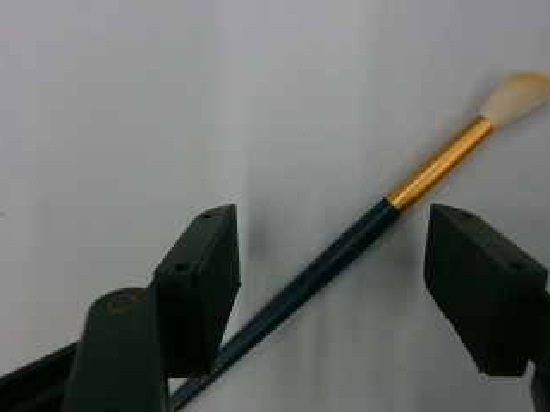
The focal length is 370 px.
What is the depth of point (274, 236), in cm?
12.1
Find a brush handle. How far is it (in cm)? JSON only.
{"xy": [380, 217], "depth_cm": 11.1}
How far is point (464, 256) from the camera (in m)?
0.08
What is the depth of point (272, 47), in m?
0.12
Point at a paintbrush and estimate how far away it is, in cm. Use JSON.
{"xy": [528, 88], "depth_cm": 10.5}
